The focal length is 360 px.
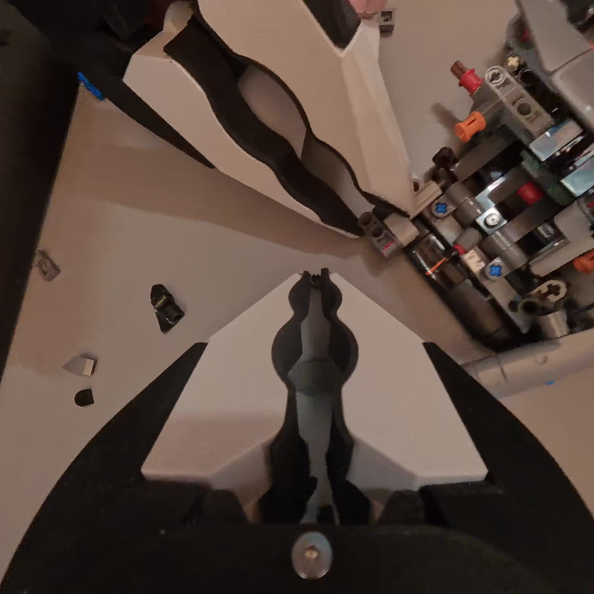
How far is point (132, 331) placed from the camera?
0.597 ft

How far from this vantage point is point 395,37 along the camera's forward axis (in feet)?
0.547

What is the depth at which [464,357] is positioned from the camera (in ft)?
0.483

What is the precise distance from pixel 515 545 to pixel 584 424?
0.386 feet

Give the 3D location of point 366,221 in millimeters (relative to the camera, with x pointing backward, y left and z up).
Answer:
(-151, -30, 32)

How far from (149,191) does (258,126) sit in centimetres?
8.1

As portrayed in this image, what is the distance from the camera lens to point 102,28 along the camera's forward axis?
4.49 inches

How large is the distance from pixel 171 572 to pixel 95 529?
1.7 centimetres

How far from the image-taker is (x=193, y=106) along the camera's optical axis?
4.85 inches

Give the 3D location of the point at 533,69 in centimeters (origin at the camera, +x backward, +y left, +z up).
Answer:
(-10.0, -6.8, 6.4)

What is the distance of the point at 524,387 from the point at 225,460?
0.108 meters

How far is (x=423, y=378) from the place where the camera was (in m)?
0.082

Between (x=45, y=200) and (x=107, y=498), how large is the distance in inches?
7.51

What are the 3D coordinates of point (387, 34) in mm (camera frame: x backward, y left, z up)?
(-168, -43, 122)

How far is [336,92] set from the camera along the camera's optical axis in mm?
101

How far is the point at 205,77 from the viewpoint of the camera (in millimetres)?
117

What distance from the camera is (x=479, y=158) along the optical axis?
5.07 inches
